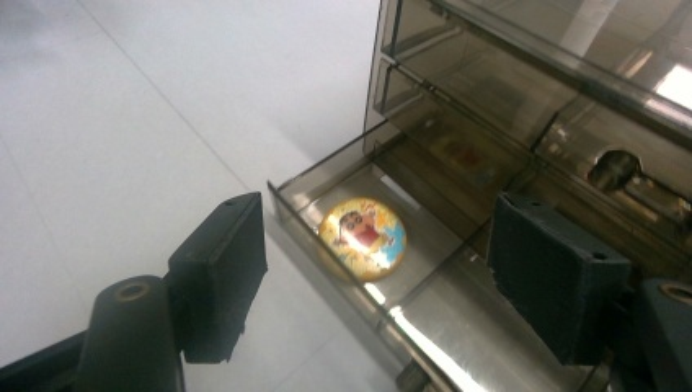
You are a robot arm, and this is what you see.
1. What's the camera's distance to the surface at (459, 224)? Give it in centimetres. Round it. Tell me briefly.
Estimated at 19 cm.
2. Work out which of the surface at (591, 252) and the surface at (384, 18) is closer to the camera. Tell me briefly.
The surface at (591, 252).
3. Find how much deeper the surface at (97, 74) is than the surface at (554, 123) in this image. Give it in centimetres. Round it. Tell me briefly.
Depth difference is 14 cm.
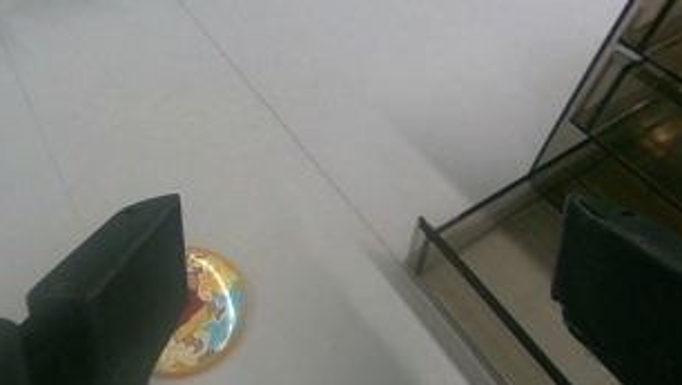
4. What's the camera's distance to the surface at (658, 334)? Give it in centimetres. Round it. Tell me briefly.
Estimated at 7 cm.
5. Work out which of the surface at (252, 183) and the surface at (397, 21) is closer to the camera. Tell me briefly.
The surface at (252, 183).
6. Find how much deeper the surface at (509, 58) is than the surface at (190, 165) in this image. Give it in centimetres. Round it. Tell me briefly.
Depth difference is 6 cm.
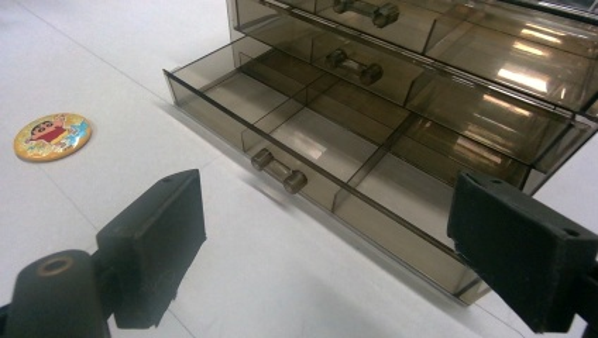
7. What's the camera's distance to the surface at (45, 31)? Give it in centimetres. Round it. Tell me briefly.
Estimated at 30 cm.
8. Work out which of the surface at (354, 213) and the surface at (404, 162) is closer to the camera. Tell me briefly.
The surface at (354, 213).
